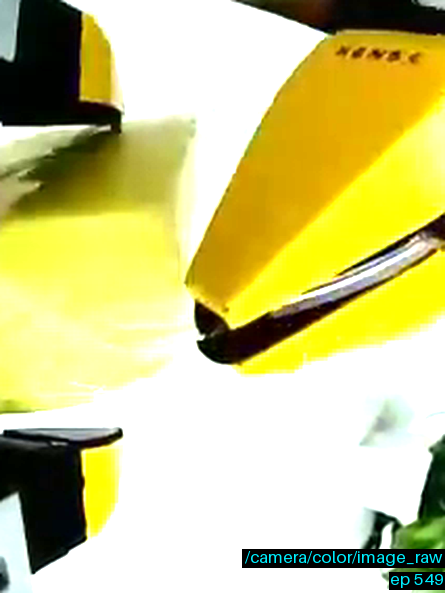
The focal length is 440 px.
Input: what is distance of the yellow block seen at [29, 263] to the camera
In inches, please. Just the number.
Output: 2.6
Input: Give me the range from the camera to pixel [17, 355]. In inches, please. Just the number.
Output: 2.8
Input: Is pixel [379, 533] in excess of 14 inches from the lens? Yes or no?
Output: yes
